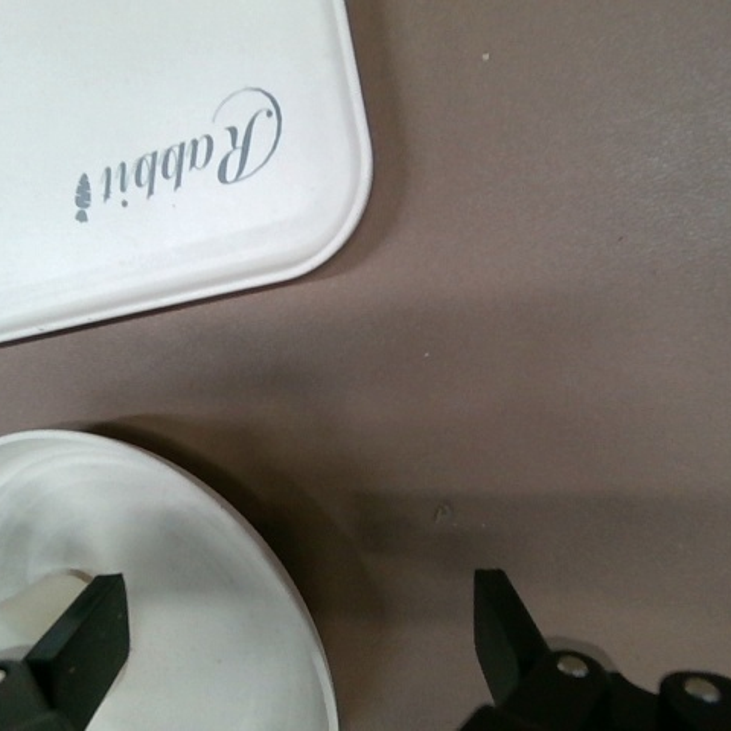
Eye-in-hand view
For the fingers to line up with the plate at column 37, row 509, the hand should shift 4.6 inches left.
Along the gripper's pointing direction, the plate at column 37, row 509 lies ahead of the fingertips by 3.3 inches.
